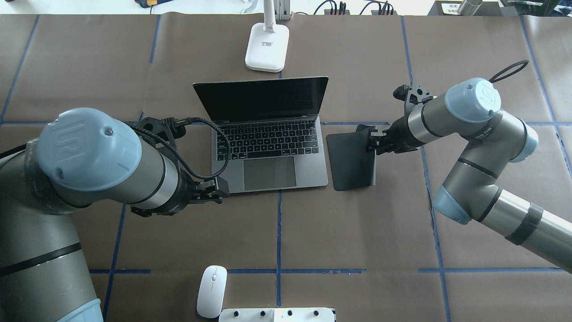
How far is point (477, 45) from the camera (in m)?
1.000
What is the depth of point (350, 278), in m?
0.754
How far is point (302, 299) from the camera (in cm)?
73.5
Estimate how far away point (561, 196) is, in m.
0.832
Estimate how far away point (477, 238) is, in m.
0.790
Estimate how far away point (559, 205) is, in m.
0.822
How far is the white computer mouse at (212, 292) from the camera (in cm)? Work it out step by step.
Real span ≈ 5.6 cm
Edges: (200, 290), (224, 293)
Apparent span = √((224 - 200)² + (293 - 290)²) = 24 px
Focal length ≈ 310 px
Distance = focal length · real span / apparent span = 310 · 5.6 / 24 = 72.3 cm
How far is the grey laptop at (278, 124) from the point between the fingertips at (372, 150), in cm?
26.9
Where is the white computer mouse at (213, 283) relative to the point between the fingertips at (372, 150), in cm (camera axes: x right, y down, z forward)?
-39.4, 31.0, -10.7
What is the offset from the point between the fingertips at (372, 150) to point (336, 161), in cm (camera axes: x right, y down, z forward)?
-8.8, 2.8, 3.0
